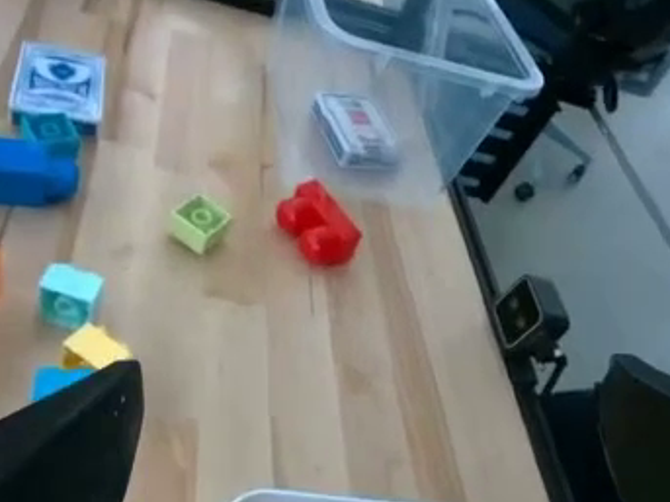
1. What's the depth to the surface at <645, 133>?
124.0 inches.
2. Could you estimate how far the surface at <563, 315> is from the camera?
17.9 inches.
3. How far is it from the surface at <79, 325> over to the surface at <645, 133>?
129.9 inches.
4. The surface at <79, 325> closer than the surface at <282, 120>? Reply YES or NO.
YES.
